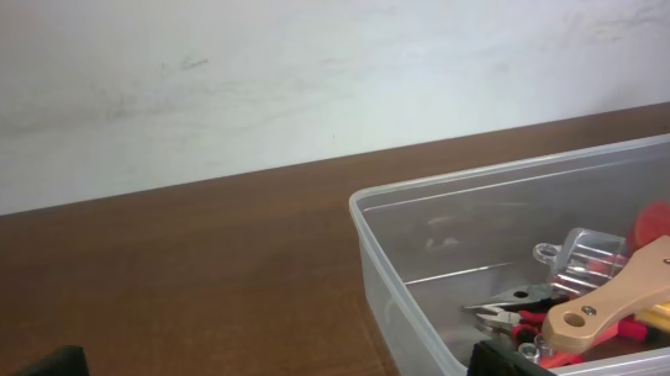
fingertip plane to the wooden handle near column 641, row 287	140 mm.
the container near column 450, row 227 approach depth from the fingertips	231 mm.
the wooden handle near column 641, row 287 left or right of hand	Right.
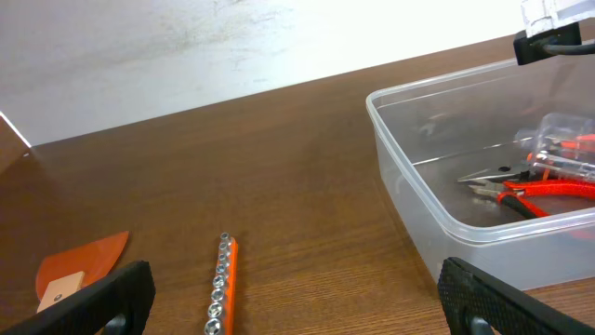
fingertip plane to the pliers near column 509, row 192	171 mm.
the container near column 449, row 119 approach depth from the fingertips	237 mm.
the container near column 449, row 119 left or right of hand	Right.
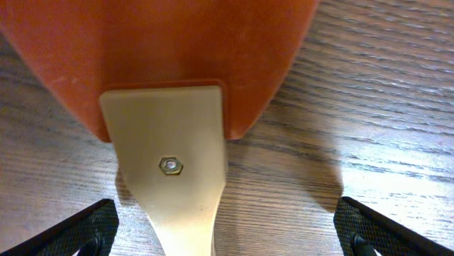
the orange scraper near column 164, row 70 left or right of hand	Left.
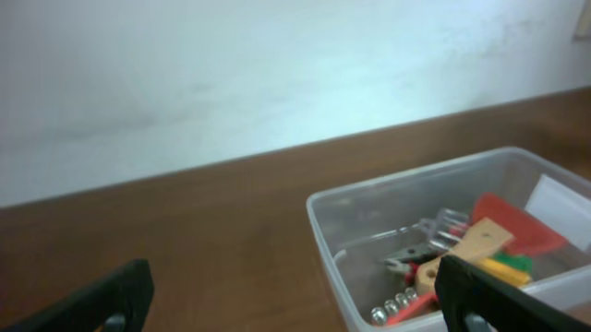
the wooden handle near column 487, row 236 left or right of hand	Right.
